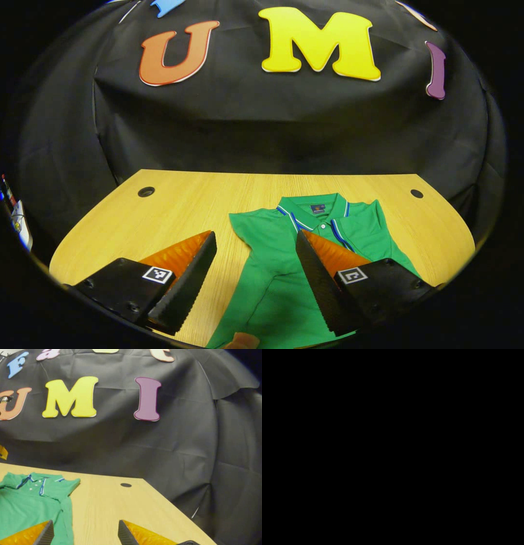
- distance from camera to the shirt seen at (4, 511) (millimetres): 182
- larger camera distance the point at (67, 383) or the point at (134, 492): point at (67, 383)
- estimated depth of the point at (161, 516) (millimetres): 357
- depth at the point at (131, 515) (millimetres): 342
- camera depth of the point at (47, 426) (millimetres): 683
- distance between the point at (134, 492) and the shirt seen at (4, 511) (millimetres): 492
